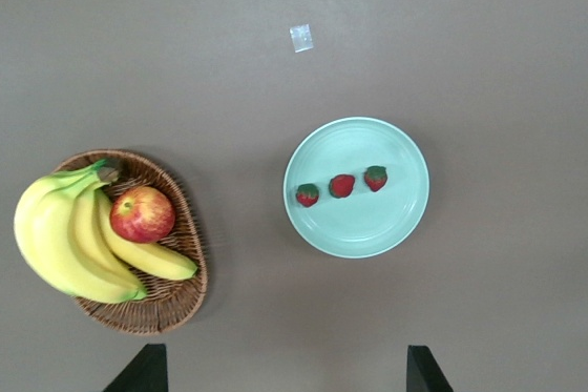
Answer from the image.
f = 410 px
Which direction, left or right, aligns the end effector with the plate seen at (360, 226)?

right

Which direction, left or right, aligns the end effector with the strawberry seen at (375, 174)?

right

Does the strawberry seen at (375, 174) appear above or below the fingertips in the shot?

above

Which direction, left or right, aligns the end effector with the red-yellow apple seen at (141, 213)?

left

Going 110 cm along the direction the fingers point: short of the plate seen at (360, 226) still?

no

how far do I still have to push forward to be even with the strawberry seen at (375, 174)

38.8 cm

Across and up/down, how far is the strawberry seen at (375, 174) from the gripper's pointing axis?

9.2 cm to the right / 6.2 cm up

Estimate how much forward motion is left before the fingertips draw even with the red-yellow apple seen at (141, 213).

34.9 cm

